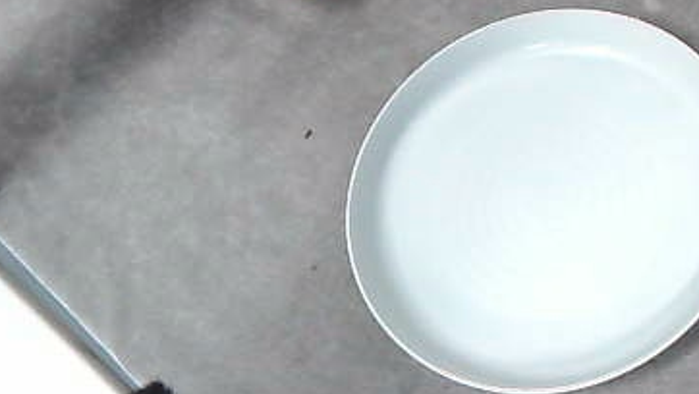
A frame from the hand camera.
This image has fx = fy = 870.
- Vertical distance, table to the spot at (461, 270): 0.0 inches.
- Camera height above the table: 14.3 inches.
